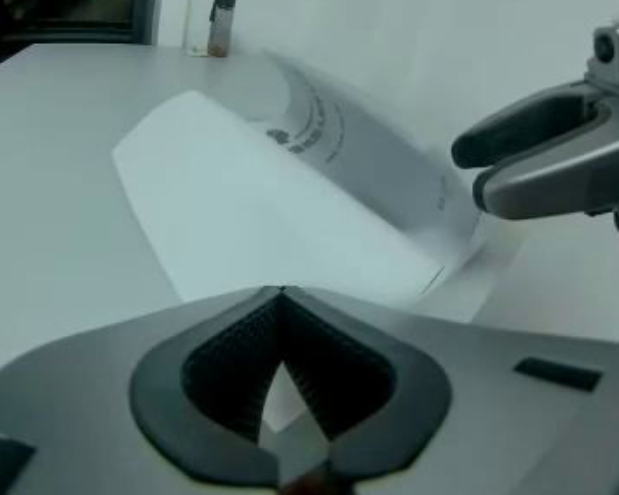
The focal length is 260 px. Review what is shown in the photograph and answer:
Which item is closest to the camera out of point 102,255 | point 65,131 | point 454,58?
point 102,255

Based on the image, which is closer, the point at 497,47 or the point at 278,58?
the point at 497,47

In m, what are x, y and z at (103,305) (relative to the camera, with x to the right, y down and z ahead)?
(-0.105, 0.037, 0.120)

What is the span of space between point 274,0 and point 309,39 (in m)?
0.220

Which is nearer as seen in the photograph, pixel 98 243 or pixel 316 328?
pixel 316 328

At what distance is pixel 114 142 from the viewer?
0.208 metres

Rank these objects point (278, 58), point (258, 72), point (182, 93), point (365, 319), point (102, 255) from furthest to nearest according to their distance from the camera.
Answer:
point (278, 58) → point (258, 72) → point (182, 93) → point (102, 255) → point (365, 319)

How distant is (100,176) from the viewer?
172 millimetres

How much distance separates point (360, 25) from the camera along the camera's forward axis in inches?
26.77

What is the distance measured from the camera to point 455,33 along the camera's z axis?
61.5 cm

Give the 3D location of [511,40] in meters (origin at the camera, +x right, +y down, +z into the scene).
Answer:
(0.642, -0.556, 0.534)

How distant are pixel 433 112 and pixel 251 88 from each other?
2.102ft

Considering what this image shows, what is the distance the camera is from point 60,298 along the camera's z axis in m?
0.112

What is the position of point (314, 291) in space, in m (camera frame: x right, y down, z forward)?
(0.002, 0.019, 0.114)

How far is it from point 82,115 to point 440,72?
957 millimetres

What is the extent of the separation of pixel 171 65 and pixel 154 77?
129 mm

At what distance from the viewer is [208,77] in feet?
1.426

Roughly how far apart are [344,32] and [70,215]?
99.3 centimetres

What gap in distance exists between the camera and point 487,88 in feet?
2.103

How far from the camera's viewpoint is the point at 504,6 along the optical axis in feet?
1.607

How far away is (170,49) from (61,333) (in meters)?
0.841

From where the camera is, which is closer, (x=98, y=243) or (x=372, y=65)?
(x=98, y=243)

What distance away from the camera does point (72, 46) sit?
16.14 inches
